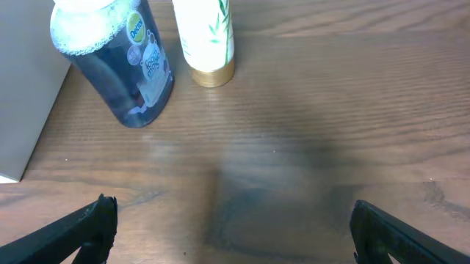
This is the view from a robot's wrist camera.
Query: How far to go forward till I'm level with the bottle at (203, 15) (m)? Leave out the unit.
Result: 0.125
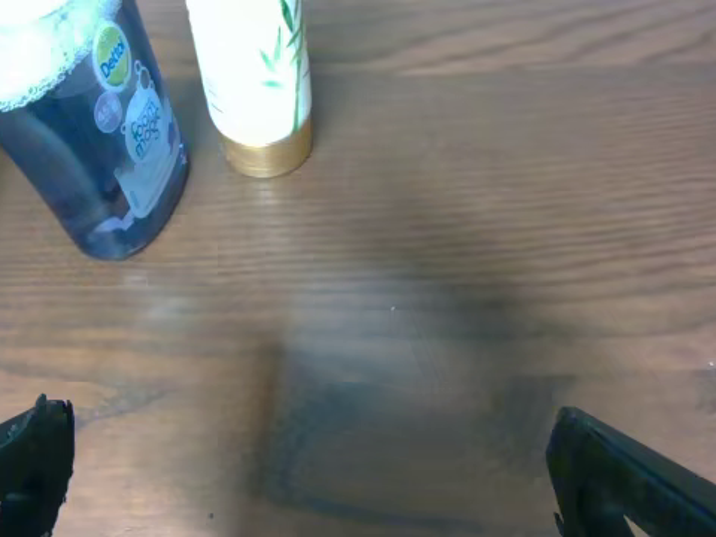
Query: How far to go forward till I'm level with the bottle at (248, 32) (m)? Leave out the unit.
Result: 0.125
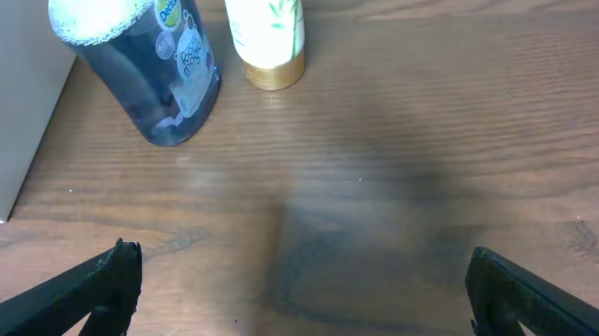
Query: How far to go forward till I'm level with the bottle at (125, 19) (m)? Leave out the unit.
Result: 0.090
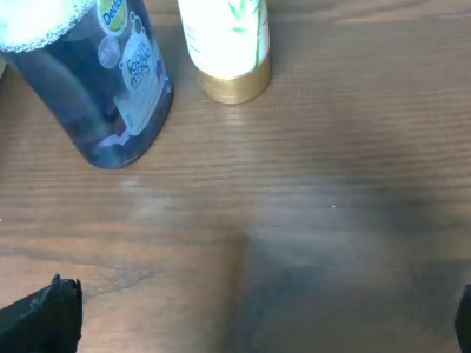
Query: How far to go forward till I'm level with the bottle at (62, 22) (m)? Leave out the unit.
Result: 0.090
